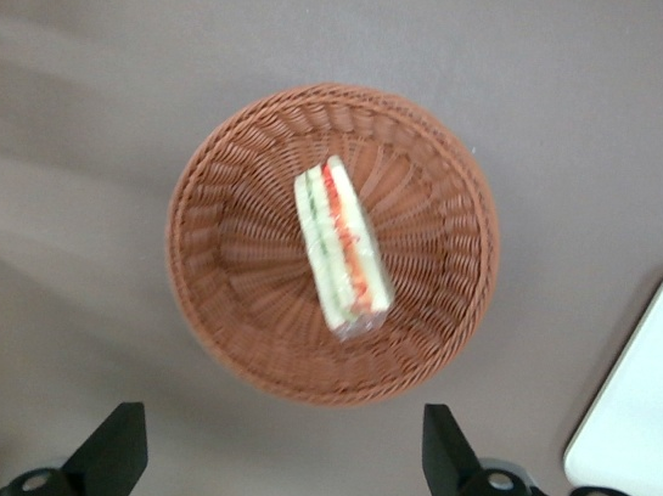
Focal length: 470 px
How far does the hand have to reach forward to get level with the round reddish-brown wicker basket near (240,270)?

310 mm from the fingertips.

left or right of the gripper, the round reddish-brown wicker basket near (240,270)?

For the round reddish-brown wicker basket near (240,270), it's left.

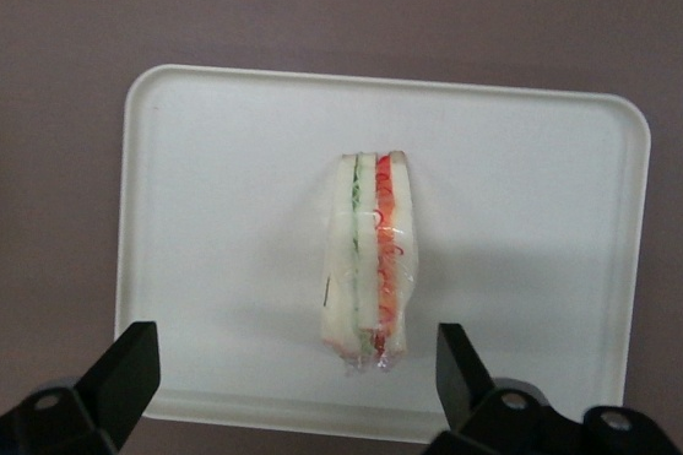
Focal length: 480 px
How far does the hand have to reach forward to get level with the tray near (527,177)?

192 mm from the fingertips.

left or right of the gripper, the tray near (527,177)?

For the tray near (527,177), it's right.

